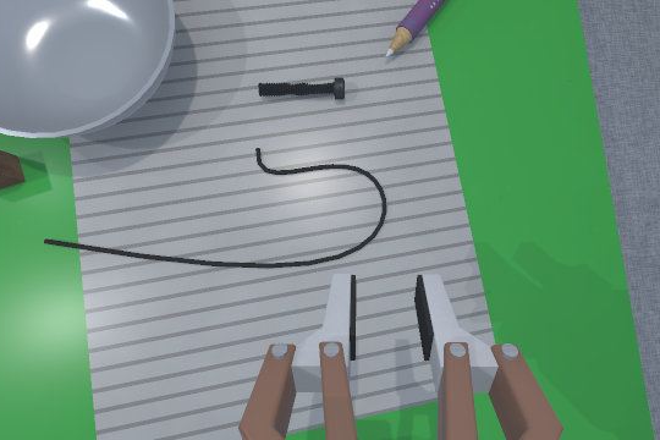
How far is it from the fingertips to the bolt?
~18.3 cm

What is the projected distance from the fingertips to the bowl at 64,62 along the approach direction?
~17.8 cm

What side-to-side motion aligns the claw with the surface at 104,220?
18.8 cm to the left

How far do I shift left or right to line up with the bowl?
22.3 cm to the left

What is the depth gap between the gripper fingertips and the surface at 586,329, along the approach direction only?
~7.8 cm

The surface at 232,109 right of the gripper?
no

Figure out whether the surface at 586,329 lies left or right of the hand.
right

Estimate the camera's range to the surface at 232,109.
~27.2 cm

